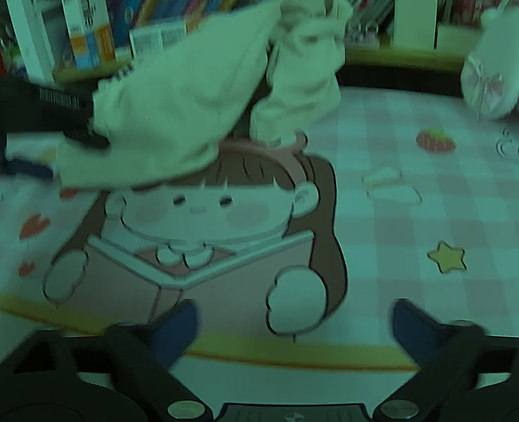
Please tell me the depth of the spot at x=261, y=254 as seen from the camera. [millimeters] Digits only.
216
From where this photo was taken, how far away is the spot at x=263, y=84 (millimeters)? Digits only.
309
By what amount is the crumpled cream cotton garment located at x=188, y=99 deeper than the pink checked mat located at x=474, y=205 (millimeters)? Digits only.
56
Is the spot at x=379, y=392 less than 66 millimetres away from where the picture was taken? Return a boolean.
false
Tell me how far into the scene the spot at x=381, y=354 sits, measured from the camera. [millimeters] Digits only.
159
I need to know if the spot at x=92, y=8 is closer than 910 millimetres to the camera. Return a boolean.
true
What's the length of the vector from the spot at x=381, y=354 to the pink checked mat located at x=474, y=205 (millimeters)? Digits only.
139
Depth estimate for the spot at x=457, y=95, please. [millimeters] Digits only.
392
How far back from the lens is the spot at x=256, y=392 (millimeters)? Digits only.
152
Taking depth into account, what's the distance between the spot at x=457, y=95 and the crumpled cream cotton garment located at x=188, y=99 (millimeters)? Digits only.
332
